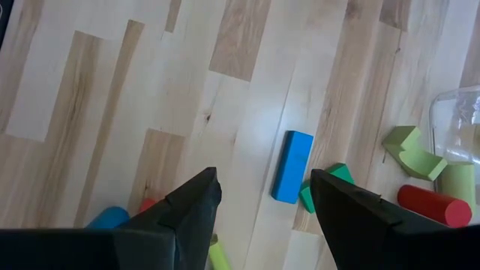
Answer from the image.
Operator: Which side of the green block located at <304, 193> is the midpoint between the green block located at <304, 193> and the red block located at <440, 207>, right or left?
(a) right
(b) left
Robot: a
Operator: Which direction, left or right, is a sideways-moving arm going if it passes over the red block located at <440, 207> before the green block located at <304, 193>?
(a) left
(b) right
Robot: a
